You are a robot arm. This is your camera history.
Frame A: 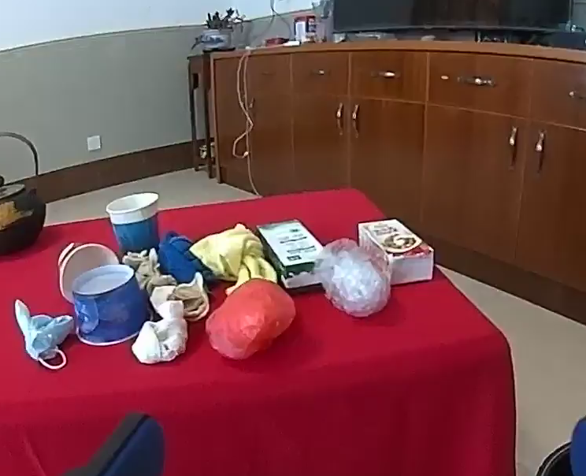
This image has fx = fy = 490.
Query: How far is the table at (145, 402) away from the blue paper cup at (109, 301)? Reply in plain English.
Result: Close to 11.1 cm.
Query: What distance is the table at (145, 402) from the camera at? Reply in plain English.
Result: 37.0 cm from the camera.
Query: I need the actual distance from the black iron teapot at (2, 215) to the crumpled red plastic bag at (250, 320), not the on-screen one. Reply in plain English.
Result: I'd say 52.5 cm.
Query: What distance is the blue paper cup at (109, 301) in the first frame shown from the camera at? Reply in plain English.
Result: 43.4 cm or so.
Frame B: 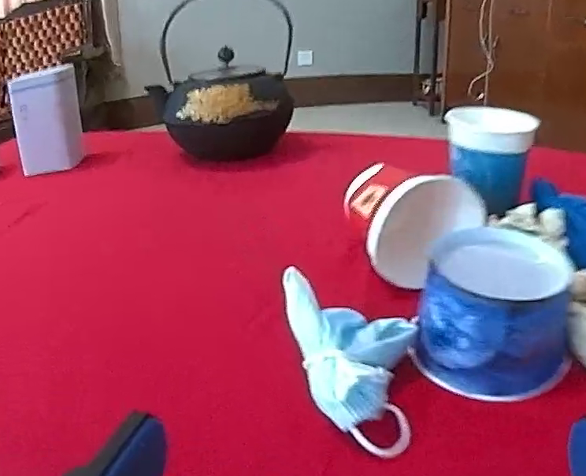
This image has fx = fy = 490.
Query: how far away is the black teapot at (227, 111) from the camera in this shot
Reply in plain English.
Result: Roughly 47.7 cm.
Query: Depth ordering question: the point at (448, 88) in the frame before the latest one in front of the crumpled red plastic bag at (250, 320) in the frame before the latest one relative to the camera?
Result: No.
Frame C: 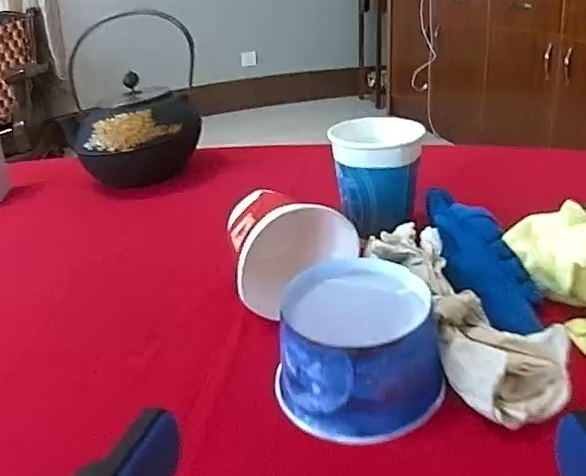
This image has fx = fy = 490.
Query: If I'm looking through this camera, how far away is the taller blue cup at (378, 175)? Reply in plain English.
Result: Roughly 31.8 cm.
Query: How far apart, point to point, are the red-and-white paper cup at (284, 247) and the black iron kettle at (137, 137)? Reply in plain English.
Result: approx 27.3 cm
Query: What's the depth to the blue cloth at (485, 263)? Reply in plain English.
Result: Somewhere near 26.0 cm.
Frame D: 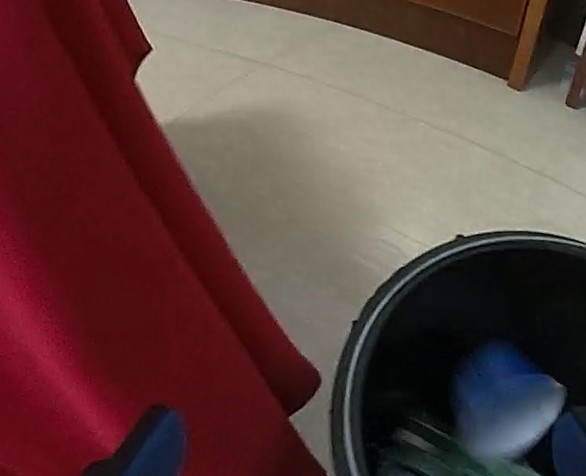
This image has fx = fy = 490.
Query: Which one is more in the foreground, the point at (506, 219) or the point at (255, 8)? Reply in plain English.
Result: The point at (506, 219).
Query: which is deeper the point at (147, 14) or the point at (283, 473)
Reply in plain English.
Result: The point at (147, 14), it's more distant.
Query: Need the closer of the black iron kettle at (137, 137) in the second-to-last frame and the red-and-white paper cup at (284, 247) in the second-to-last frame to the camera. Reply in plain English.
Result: The red-and-white paper cup is nearer.
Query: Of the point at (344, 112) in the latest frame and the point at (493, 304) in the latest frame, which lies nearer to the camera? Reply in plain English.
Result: The point at (493, 304) in the latest frame is in front.
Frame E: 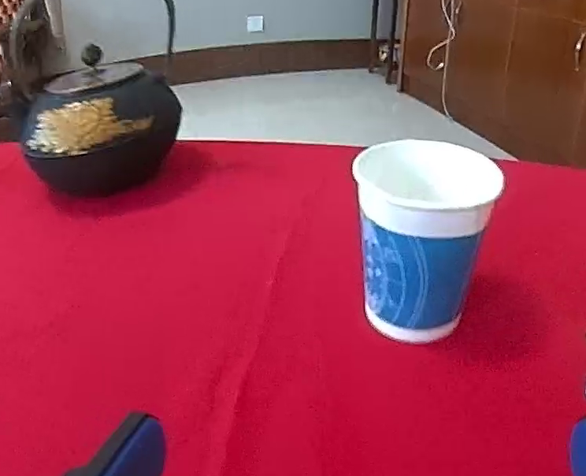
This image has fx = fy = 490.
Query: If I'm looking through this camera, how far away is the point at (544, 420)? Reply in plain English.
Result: Somewhere near 18.3 cm.
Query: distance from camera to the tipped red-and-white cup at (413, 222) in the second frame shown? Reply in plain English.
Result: 27.0 cm.
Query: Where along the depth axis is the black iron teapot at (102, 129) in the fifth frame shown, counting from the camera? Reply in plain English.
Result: It's about 34.3 cm away.
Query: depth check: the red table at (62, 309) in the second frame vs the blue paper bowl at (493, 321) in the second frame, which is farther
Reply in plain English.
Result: The red table, I'd say.
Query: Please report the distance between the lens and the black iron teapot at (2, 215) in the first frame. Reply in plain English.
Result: 66.2 cm, roughly.
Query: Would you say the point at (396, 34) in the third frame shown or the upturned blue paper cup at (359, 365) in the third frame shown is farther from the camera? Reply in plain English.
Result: That would be the point at (396, 34) in the third frame shown.
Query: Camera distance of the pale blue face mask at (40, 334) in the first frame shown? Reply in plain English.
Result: Roughly 40.3 cm from the viewpoint.
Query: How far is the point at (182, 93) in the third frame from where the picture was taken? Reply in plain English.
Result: Looks like 52.3 cm.
